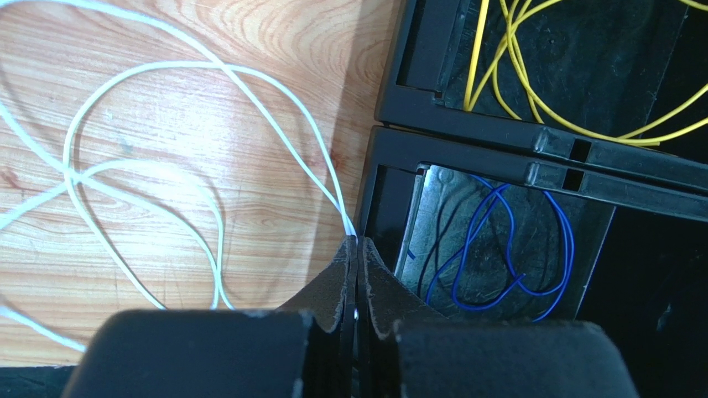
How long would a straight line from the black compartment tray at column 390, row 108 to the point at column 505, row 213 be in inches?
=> 4.1
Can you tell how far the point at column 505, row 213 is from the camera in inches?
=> 8.1
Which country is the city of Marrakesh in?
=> Marrakesh is in Morocco.
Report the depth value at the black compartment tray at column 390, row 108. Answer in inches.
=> 5.7
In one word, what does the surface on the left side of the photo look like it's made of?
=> Wood
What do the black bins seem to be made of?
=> They seem to be made of plastic.
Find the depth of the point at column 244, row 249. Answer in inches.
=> 6.9
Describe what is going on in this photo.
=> A dark gripper at the bottom of the view is closed near the ends of a long white cable that loops across a light tabletop. To the right are black bins, one holding yellow wires and the other holding blue wires.
